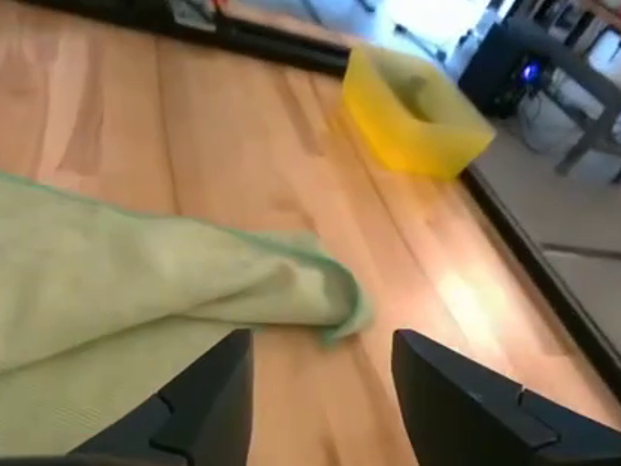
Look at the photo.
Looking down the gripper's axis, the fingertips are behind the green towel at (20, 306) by 13.6 cm.
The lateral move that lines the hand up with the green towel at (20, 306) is 15.2 cm to the left.
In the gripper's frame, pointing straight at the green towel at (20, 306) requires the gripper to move down.
